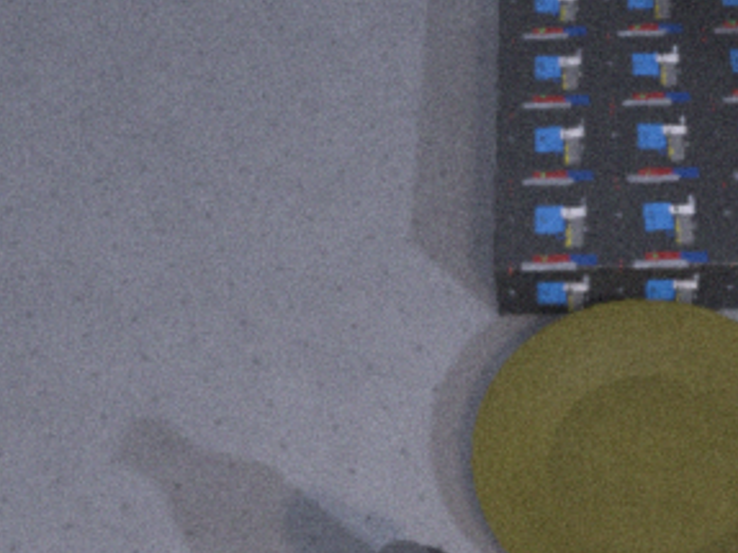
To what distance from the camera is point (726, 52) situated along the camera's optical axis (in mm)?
837

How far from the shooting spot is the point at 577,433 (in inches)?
28.85

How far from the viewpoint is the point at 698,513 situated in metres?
0.690

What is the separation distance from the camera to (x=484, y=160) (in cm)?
87.9

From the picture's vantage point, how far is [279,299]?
0.832m

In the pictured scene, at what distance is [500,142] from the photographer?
2.682 feet

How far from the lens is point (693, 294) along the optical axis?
0.760m

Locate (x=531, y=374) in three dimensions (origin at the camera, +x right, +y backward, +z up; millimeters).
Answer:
(101, -747, -61)

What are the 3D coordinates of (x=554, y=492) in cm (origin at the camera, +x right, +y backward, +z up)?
(11.0, -71.2, -12.9)

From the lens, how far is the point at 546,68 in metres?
0.853

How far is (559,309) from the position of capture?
2.577 feet
